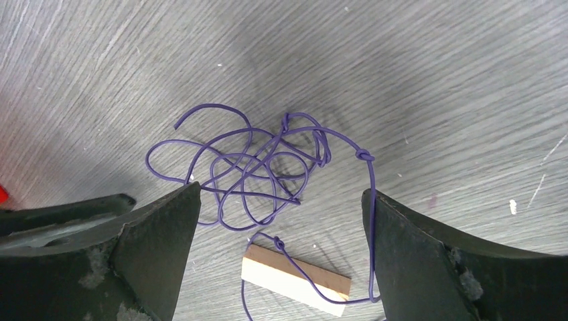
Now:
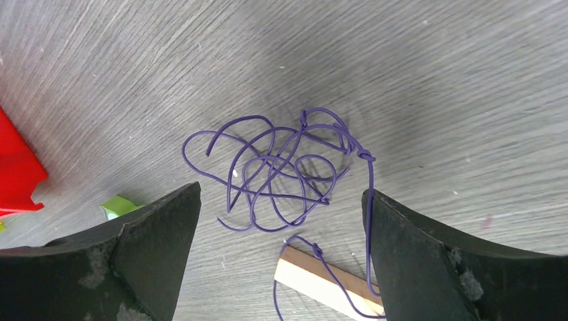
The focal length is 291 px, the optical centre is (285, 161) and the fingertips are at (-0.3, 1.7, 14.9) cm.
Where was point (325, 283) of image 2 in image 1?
[294, 279]
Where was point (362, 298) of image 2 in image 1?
[329, 289]
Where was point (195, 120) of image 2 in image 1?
[145, 126]
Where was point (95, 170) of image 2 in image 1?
[54, 187]
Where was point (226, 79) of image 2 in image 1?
[169, 81]
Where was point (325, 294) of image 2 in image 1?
[296, 290]
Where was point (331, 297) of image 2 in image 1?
[301, 293]
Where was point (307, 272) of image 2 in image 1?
[275, 269]
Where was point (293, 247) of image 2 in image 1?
[257, 245]
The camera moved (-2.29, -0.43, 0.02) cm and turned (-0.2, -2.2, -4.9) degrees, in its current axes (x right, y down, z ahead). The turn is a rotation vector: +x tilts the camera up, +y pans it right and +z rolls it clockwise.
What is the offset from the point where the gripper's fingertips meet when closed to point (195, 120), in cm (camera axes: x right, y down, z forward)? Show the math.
In image 1: (145, 126)
Lens distortion: small
Without the rotation = (145, 126) rotated by (0.2, 2.2, 4.9) degrees = (162, 114)
Parallax in x = 162 - 195 = -33 px
Pixels from centre = 162 - 285 = -123 px
Depth = (focal length * move right - pixels from centre * move ahead) / parallax = (291 * (-2.29) - (-123) * 0.02) / (-33) = (-666.39 - (-2.46)) / (-33) = -663.93 / (-33) = 20.1 cm
Right of the camera = (x - centre x) * depth / focal length = (195 - 285) * 20.1 / 291 = -6.2 cm
Down from the camera = (y - centre y) * depth / focal length = (120 - 161) * 20.1 / 291 = -2.8 cm
From the fingertips = (right, down, depth) - fingertips = (-6.2, -2.8, 20.1) - (-0.3, 1.7, 14.9) = (-5.9, -4.5, 5.2) cm
Would the fingertips close on that exact spot? no
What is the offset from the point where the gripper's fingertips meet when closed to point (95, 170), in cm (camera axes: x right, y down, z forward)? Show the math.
In image 1: (54, 187)
Lens distortion: small
Without the rotation = (54, 187) rotated by (0.2, 2.2, 4.9) degrees = (70, 166)
Parallax in x = 70 - 95 = -25 px
Pixels from centre = 70 - 285 = -215 px
Depth = (focal length * move right - pixels from centre * move ahead) / parallax = (291 * (-2.29) - (-215) * 0.02) / (-25) = (-666.39 - (-4.3)) / (-25) = -662.09 / (-25) = 26.5 cm
Right of the camera ≈ -17.6 cm
Down from the camera ≈ 0.9 cm
From the fingertips = (right, down, depth) - fingertips = (-17.6, 0.9, 26.5) - (-0.3, 1.7, 14.9) = (-17.3, -0.8, 11.6) cm
Would the fingertips close on that exact spot? no
